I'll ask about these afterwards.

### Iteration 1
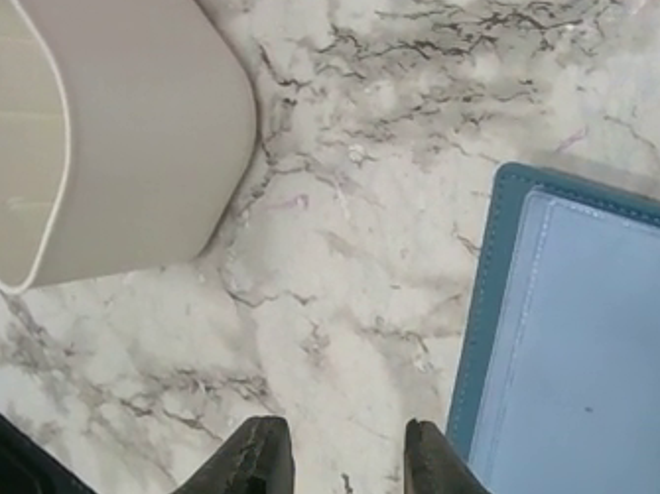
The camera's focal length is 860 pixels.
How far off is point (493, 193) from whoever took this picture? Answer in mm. Approx. 232 mm

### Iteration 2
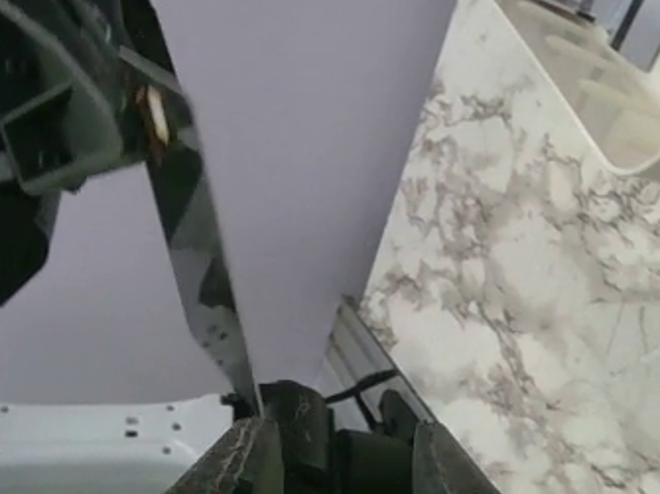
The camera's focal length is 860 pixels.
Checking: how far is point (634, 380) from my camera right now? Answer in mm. Approx. 425 mm
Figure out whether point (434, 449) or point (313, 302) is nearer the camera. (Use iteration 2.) Point (434, 449)

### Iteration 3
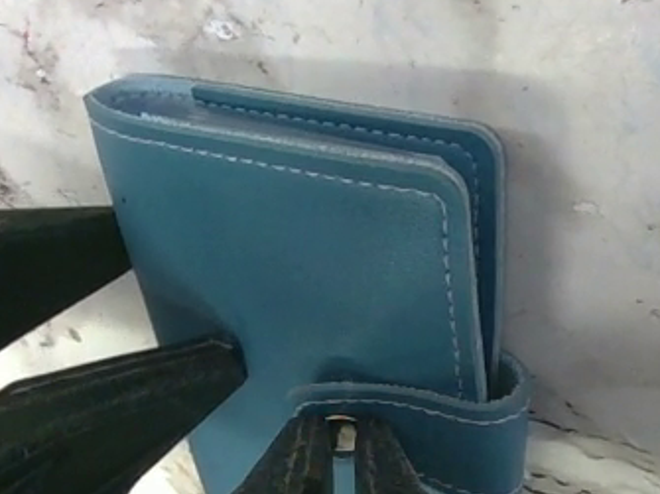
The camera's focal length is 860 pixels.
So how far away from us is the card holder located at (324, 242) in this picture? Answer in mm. Approx. 132 mm
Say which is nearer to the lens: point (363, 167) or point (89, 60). Point (363, 167)
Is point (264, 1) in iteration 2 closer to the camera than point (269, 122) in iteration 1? No
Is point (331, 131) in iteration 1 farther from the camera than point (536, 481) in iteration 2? No
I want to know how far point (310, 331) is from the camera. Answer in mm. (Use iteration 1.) Approx. 320 mm
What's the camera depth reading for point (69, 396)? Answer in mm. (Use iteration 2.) Approx. 868 mm
